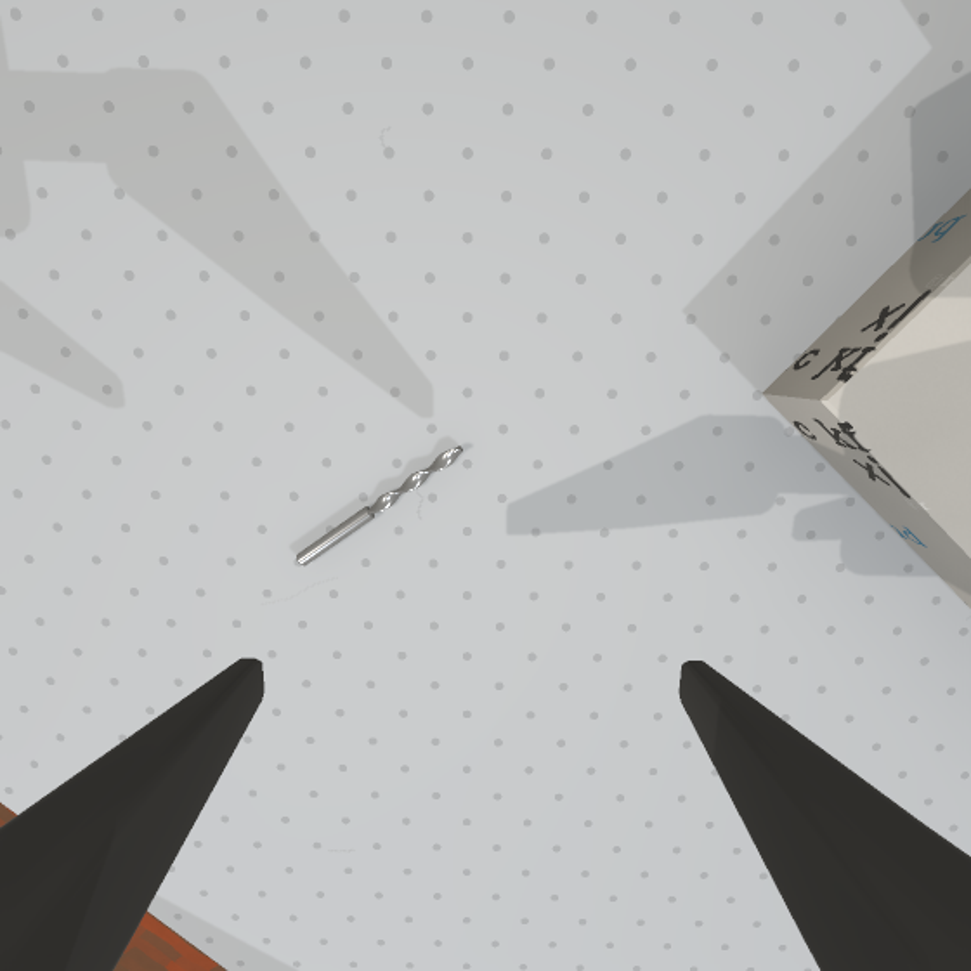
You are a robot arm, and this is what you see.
Q1. How far off are the gripper fingertips from the point at (x=612, y=768)?
(1) 3.3 centimetres
(2) 5.6 centimetres
(3) 9.6 centimetres
(4) 1.9 centimetres
A1. (3)

Q2. Tell me whether the jaws would still fall short of the drill bit at (x=378, y=507) once pushed 10 centimetres along their axis.
(1) No
(2) Yes
A2. (1)

Q3. Which is closer to the gripper's jaws: the point at (x=547, y=774), or the point at (x=87, y=387)?
(1) the point at (x=547, y=774)
(2) the point at (x=87, y=387)
A3. (1)

